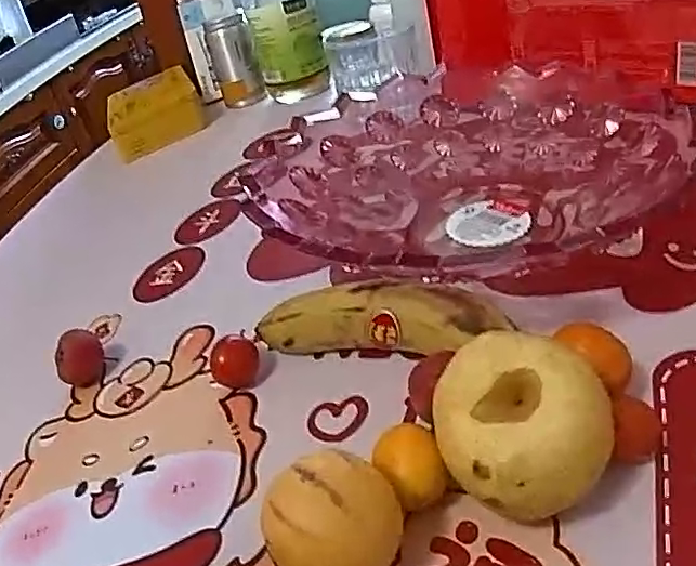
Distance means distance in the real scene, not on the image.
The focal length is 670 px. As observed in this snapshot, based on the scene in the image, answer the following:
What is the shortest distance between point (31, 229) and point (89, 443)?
0.389 metres

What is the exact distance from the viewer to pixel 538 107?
0.463 m

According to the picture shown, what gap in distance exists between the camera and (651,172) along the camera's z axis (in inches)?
14.45

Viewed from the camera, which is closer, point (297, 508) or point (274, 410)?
point (297, 508)

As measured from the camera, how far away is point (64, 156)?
1.659 metres

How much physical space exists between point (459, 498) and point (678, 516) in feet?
0.300

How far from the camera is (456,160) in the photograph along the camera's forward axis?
47.7cm

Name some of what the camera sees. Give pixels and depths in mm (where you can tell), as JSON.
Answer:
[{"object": "spotted banana", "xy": [384, 320], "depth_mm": 325}, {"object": "red package", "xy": [595, 9], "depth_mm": 490}, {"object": "yellow melon-like fruit", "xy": [332, 523], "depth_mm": 211}, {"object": "pink glass bowl", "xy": [482, 182]}, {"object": "yellow pear", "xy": [525, 425], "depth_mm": 217}, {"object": "yellow box", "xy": [157, 112], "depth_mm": 699}]

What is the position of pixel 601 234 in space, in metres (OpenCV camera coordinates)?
(0.107, -0.025, 0.271)

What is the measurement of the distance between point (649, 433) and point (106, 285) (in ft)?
1.331

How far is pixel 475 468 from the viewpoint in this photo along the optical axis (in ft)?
0.724

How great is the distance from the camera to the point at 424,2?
1.804ft

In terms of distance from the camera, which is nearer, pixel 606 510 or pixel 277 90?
pixel 606 510

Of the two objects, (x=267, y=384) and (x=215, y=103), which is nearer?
(x=267, y=384)

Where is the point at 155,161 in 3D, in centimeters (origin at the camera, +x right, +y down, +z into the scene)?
(-20.7, -13.8, 68.8)

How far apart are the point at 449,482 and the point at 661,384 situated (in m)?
0.115

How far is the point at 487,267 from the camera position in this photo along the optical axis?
0.301 m

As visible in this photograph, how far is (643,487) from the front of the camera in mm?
241
